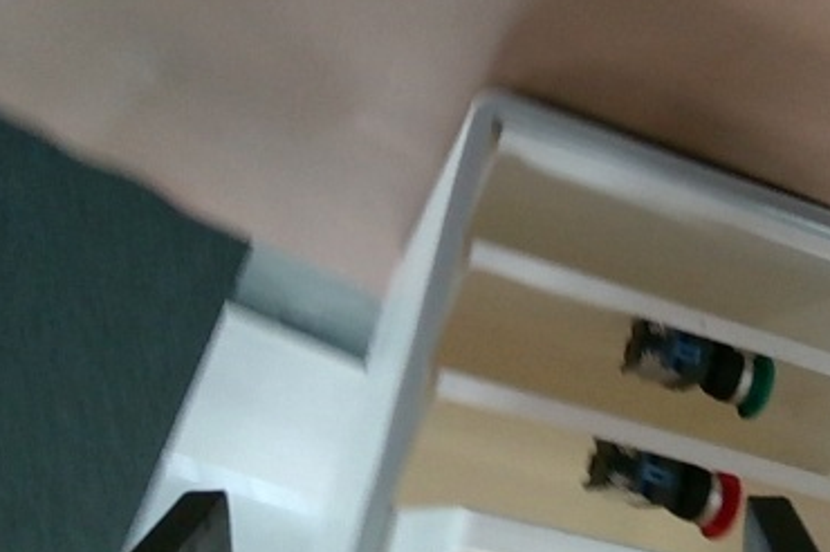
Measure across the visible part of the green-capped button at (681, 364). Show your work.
True size ≈ 8.2 cm
Opposite edges: (624, 348), (771, 391)
Apparent size = √((771 - 624)² + (391 - 348)²) = 153 px
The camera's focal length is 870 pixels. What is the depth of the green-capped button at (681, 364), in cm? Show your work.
Depth = focal length × true size / apparent size = 870 × 8.2 / 153 = 46.6 cm
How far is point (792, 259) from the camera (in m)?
0.51
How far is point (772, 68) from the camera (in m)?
0.40
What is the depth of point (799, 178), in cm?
47.7
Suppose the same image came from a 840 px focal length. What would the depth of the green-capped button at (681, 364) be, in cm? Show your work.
Depth = focal length × true size / apparent size = 840 × 8.2 / 153 = 45.0 cm
